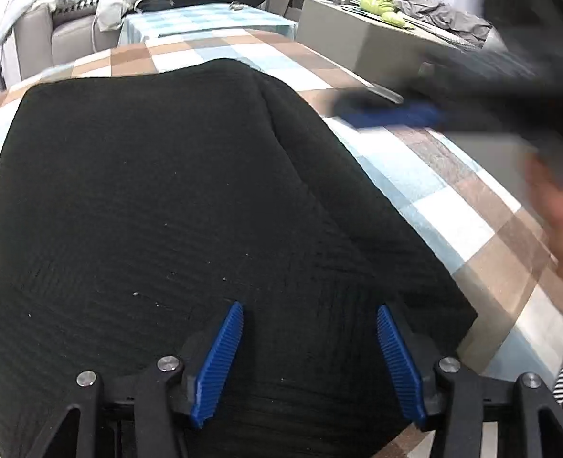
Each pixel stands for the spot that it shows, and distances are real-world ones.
How much distance lies between the spot at pixel (x=376, y=167) and the spot at pixel (x=431, y=7), point to point?
Around 3165 mm
Calculate the distance from the spot at pixel (x=62, y=261) to the spot at pixel (x=239, y=408).
Around 130 mm
what depth is the black garment located at (x=164, y=216) at
Answer "skip" if you can't see it.
Around 170 mm
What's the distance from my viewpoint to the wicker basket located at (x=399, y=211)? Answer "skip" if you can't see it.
skip
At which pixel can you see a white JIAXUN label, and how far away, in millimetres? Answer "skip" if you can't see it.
skip
